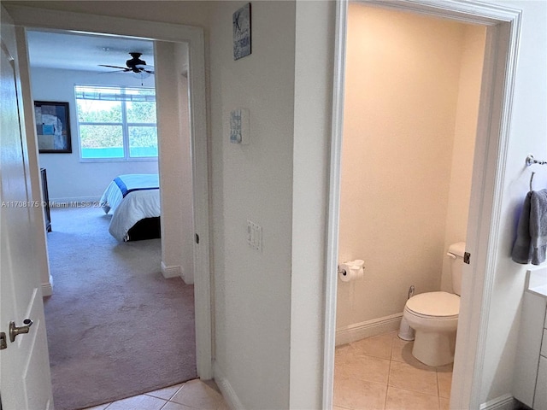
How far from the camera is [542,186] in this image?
6.65ft

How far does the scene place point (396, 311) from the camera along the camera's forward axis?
308cm

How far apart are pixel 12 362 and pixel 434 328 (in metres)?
2.20

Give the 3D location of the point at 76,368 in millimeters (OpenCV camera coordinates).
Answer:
(-1255, 1042, 2625)

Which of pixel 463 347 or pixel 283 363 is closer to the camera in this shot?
pixel 283 363

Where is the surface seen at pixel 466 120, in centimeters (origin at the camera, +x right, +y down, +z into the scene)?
(135, -59, 288)

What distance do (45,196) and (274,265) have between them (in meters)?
5.09

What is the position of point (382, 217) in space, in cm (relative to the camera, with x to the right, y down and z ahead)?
(76, 9, 287)

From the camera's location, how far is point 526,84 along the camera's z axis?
1845 millimetres

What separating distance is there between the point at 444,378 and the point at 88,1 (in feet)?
9.29

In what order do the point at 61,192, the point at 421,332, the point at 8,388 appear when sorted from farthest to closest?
the point at 61,192, the point at 421,332, the point at 8,388

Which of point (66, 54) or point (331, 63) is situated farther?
point (66, 54)

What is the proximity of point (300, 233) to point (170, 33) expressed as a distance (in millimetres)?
1280

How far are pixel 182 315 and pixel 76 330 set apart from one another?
0.79m

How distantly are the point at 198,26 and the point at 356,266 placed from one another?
5.73 ft

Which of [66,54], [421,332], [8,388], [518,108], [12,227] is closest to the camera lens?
[8,388]

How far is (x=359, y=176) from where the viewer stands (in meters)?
2.74

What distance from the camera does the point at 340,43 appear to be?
55.9 inches

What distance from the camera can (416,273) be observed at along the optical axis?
3072mm

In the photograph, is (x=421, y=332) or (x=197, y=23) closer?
(x=197, y=23)

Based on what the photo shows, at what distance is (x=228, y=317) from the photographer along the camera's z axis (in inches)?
86.9

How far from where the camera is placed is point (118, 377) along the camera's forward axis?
2529 millimetres

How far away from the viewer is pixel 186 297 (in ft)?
12.3
